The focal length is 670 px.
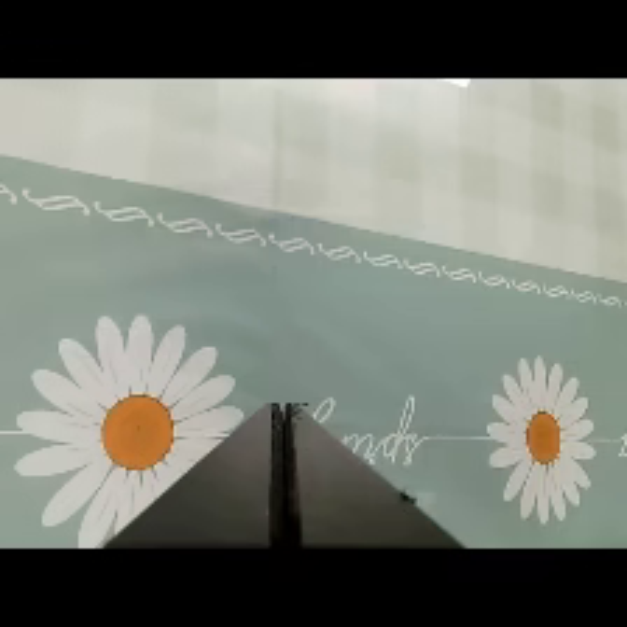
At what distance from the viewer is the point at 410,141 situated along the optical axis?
472 millimetres

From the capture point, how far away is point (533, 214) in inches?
20.91

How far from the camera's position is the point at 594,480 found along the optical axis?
531 millimetres

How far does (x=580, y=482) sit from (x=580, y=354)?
102 millimetres

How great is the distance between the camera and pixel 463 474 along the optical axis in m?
0.46

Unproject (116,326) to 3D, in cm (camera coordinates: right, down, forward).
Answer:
(-9.1, 0.1, 34.8)

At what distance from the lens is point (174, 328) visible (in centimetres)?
36.4

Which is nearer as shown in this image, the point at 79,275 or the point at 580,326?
the point at 79,275

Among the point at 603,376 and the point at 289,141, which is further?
the point at 603,376

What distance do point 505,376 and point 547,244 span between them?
4.72 inches

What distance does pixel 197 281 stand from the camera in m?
0.38

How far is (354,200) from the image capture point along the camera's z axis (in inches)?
17.33

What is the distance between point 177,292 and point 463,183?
24.3 cm

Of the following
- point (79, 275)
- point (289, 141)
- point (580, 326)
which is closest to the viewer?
point (79, 275)

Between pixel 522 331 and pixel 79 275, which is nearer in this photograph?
pixel 79 275

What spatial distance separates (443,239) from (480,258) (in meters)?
0.04

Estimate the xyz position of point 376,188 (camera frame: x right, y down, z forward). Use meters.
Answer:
(0.057, -0.091, 0.451)

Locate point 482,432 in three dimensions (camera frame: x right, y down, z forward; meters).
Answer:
(0.135, 0.076, 0.475)

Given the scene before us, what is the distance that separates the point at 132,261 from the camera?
1.170ft

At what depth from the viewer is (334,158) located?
43.6 centimetres

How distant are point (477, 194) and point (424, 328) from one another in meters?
0.12

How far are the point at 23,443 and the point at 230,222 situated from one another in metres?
0.16

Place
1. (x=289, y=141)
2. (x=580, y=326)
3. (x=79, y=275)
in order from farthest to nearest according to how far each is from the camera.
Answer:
(x=580, y=326) > (x=289, y=141) > (x=79, y=275)
